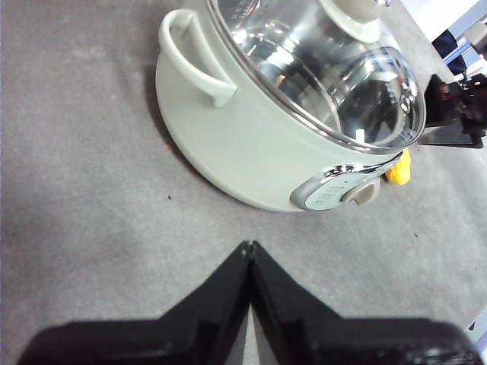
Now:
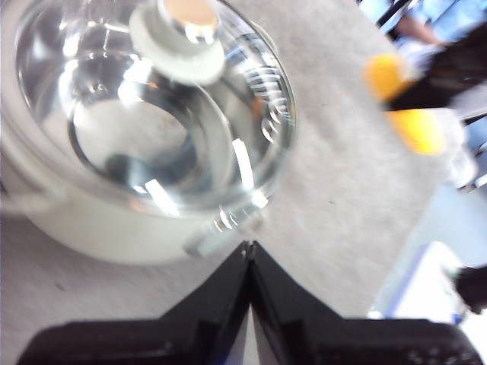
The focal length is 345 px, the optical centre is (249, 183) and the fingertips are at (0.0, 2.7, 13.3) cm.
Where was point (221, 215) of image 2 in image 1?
[343, 162]
